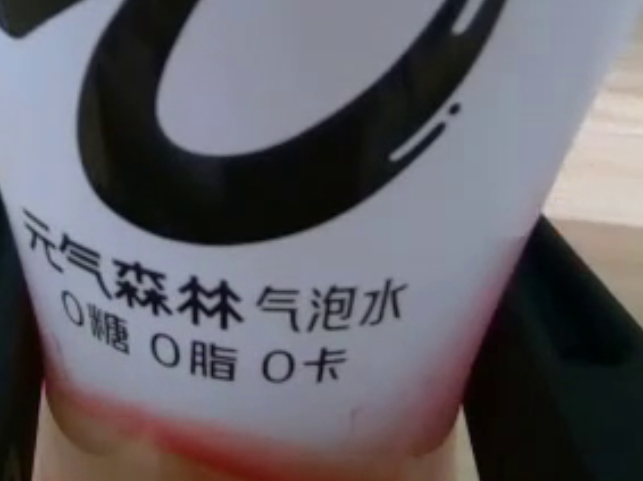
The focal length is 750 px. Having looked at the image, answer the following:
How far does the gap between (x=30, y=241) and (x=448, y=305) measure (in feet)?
0.141

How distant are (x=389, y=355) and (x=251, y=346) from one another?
15mm

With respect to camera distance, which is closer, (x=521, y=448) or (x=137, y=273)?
(x=137, y=273)

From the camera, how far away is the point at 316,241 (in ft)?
0.214

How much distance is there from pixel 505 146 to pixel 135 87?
0.032 m

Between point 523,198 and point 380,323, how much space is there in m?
0.018

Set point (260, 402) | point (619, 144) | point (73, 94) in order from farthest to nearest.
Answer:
1. point (619, 144)
2. point (260, 402)
3. point (73, 94)

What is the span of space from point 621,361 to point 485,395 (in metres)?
0.018

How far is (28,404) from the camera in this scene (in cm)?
8.5

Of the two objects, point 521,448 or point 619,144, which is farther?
point 619,144

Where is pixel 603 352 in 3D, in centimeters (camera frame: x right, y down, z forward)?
(3.1, 1.2, 9.2)

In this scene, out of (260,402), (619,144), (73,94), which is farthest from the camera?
(619,144)

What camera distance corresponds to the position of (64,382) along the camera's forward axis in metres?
0.086

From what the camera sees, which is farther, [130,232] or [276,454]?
[276,454]

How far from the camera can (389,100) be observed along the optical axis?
0.188 feet

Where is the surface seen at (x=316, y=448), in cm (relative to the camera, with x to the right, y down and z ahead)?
(-0.1, 2.3, 8.6)

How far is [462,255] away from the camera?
74mm

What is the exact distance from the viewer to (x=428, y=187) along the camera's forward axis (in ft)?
0.213

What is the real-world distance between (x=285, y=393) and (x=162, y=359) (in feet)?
0.043

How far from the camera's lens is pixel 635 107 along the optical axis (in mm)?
424

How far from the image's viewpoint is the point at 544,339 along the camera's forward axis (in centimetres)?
9.1

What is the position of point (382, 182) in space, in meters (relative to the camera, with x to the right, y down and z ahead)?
(0.005, -0.005, 0.063)

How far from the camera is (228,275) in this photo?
0.219ft
